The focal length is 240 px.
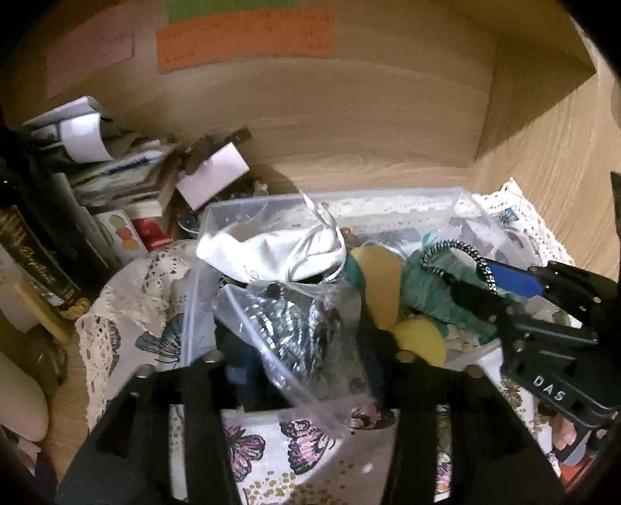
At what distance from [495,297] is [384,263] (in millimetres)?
74

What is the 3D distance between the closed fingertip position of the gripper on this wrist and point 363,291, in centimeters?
3.4

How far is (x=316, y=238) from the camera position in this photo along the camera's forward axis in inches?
5.53

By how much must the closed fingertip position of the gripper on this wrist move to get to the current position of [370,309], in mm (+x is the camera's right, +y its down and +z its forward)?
(37, 1, 9)

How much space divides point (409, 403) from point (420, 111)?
374mm

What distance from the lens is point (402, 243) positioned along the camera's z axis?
25.9 cm

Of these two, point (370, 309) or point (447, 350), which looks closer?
point (370, 309)

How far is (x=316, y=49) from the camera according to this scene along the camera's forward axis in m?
0.204

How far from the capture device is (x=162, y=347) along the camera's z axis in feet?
0.523

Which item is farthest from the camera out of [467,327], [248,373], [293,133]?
[293,133]

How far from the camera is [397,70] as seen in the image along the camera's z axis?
0.239 m

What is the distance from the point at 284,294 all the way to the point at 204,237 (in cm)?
5.8

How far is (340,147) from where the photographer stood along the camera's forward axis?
30.6 centimetres

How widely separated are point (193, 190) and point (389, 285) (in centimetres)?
19.5

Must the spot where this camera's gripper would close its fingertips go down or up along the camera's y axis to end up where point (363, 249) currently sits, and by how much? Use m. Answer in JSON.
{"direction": "up", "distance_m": 0.036}

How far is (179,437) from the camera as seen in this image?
0.106 metres

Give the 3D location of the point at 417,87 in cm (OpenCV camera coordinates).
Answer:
(15.5, -23.7, 26.0)

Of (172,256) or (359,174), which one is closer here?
(172,256)

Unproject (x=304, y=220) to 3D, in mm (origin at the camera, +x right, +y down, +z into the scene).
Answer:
(-5, -28, 218)

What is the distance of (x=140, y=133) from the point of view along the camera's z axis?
0.671ft

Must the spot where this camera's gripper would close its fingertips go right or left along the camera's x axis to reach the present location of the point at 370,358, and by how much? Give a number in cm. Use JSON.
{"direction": "right", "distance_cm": 2.4}

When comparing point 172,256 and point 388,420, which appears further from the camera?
point 172,256

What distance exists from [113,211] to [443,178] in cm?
49.4

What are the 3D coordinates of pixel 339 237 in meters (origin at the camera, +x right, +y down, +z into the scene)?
(0.019, -0.008, 0.148)

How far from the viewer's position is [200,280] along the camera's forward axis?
0.426ft

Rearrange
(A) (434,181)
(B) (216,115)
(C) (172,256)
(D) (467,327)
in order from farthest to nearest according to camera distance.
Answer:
1. (A) (434,181)
2. (B) (216,115)
3. (C) (172,256)
4. (D) (467,327)

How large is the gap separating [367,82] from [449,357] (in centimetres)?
32.3
